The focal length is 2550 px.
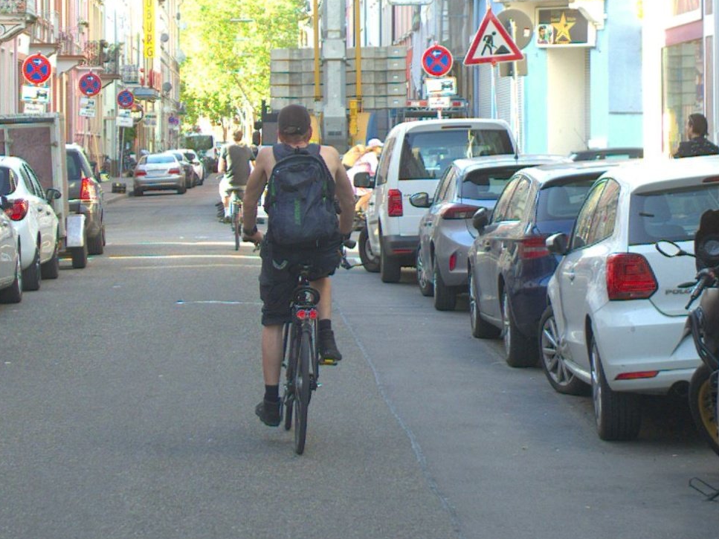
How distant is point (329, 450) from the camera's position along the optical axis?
42.0 ft

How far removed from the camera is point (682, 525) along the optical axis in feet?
35.9

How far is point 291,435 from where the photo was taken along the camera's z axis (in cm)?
1398

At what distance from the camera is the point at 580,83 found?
5015cm

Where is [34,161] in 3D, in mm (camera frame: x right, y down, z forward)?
(-3564, -1175, 27873)

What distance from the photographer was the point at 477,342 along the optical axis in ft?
67.2

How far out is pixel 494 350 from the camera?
64.2 ft

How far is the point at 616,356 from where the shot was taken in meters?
13.9

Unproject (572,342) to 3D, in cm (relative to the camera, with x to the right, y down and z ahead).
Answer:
(136, 46, 1633)

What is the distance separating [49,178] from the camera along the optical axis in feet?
91.7

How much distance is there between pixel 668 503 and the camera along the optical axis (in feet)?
37.8
